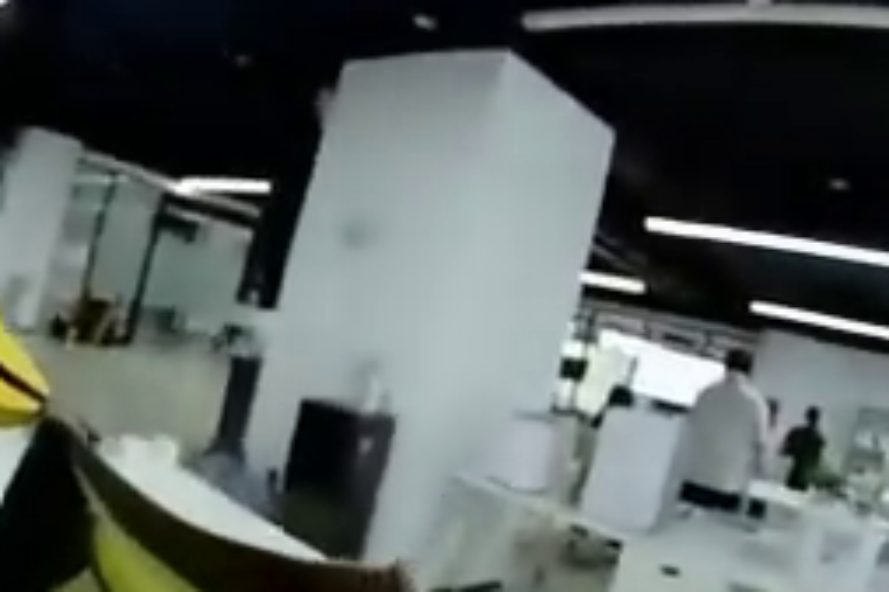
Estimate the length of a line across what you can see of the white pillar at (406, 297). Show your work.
Physical size ~ 140.0 cm
Opposite edges: (289, 264), (562, 341)
Size in the image = sqrt((562 - 289)**2 + (341 - 264)**2) = 284 px
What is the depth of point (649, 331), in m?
5.891
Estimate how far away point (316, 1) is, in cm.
330.1
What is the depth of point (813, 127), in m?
3.184
